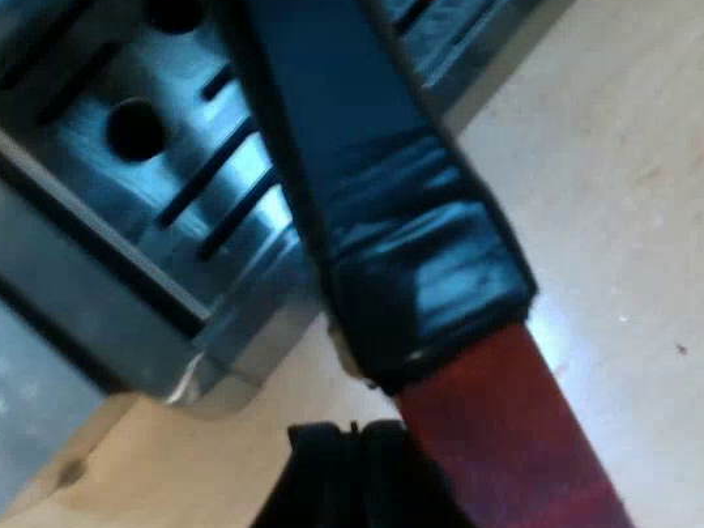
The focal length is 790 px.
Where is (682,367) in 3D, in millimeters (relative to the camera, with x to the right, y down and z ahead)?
(124, 39, 299)

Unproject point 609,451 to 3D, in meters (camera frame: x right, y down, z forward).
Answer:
(0.096, 0.070, 0.295)

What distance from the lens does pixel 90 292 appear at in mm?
240

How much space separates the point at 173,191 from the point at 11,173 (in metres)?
0.049

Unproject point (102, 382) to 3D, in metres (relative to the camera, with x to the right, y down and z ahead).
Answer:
(-0.076, 0.036, 0.241)

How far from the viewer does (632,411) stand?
29.7cm

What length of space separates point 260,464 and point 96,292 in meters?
0.093

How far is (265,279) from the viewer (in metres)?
0.245

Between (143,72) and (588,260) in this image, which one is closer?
(143,72)

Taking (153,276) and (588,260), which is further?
(588,260)

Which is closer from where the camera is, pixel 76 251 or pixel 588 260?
pixel 76 251

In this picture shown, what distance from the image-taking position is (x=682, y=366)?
299mm

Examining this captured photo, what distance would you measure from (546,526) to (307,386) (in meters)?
0.199

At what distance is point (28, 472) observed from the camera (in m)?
0.240

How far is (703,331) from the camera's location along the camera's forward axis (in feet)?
0.986

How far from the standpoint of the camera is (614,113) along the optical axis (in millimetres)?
309

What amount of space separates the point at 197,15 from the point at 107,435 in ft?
0.495

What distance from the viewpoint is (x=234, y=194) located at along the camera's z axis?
24.4 centimetres

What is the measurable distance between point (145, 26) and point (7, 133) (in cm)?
5.3

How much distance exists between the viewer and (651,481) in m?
0.294

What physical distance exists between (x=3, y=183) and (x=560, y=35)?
0.685 ft
